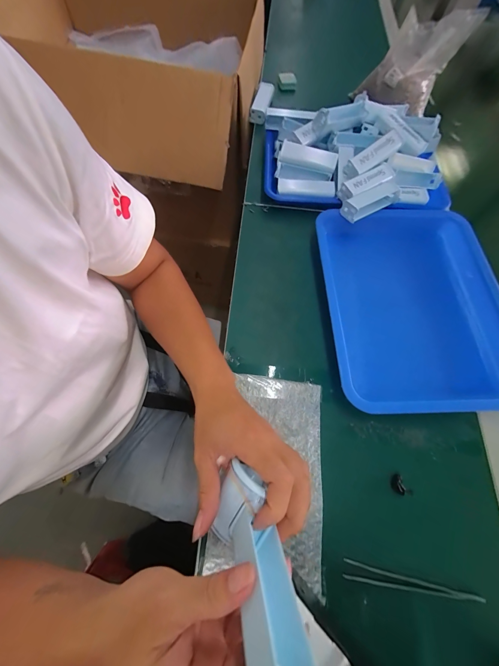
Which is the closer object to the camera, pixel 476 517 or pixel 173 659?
pixel 173 659

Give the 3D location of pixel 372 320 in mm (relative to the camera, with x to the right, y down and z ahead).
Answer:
(248, -25, 527)

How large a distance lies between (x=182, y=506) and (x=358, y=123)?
0.713m

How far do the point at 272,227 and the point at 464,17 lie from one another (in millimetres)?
513

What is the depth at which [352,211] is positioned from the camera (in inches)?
16.14

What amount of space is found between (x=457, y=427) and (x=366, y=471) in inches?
5.26

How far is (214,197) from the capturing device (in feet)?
2.361

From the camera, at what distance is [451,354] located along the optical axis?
426mm

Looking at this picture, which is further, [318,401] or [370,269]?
[370,269]

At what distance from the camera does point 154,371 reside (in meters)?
0.444

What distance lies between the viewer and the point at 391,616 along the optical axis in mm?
260

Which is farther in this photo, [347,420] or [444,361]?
[444,361]

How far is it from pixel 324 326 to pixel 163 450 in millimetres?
331

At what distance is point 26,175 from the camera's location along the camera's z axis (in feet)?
0.584

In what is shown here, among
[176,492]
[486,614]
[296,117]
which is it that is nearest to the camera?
[486,614]

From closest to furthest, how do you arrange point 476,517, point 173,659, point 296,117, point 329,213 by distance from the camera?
point 173,659
point 476,517
point 329,213
point 296,117

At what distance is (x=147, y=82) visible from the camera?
457 millimetres

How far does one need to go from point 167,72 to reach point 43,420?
0.584 meters

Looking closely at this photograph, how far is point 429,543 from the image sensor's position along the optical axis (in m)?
0.290

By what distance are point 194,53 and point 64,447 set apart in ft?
2.974

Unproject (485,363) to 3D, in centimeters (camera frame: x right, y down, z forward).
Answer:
(35.0, 4.6, 38.6)

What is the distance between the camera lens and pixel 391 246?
461 mm

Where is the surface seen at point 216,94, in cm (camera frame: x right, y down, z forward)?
(-5.9, -42.1, 46.0)
